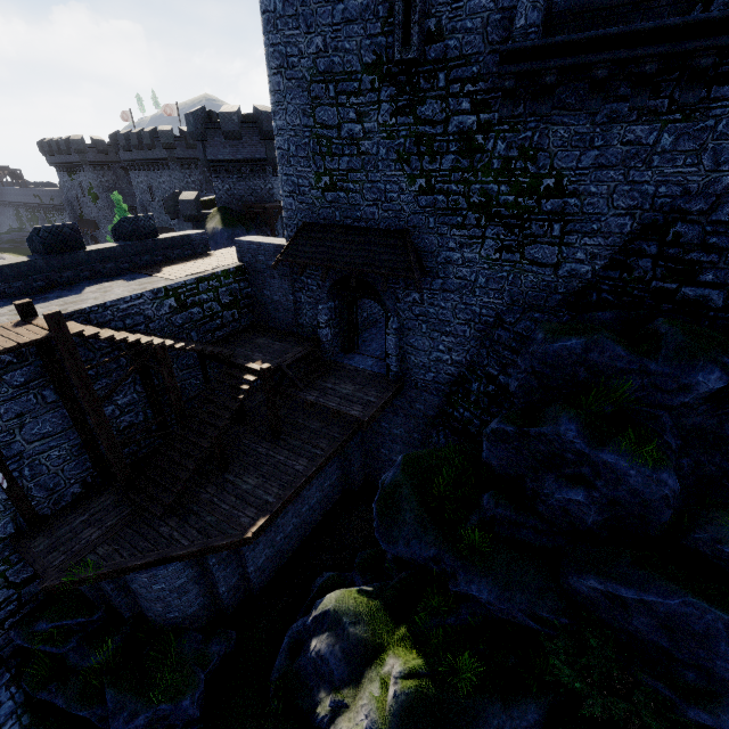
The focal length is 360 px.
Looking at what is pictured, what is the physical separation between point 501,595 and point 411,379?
751cm

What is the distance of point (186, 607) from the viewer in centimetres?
1141

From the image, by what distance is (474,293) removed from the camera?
37.8 ft

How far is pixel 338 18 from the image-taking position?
10234 mm

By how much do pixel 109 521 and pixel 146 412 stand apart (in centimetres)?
383

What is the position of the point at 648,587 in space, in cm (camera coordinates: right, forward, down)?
(552, 707, 432)

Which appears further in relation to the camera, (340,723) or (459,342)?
(459,342)

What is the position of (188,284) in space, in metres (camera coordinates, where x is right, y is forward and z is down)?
(-6.73, 13.94, -3.07)

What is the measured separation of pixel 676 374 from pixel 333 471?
12.4 meters

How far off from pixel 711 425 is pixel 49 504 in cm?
1811

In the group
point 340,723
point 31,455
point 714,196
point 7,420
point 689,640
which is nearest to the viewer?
point 689,640

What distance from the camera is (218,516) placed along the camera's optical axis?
37.8 ft

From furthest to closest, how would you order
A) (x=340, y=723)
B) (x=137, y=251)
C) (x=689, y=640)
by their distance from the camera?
(x=137, y=251), (x=340, y=723), (x=689, y=640)

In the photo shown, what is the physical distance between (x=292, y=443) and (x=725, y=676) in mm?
12550

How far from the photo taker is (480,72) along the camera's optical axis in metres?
9.11

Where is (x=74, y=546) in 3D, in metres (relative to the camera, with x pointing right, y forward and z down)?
(-8.51, 10.70, 5.33)

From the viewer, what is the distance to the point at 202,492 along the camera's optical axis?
1240 centimetres

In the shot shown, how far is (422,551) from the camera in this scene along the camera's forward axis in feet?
32.4

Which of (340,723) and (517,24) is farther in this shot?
(340,723)

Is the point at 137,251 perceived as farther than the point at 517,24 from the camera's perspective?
Yes

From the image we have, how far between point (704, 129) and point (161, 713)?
62.2ft

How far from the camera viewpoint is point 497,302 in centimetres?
1126

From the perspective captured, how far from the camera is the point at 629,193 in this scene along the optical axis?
28.2 feet
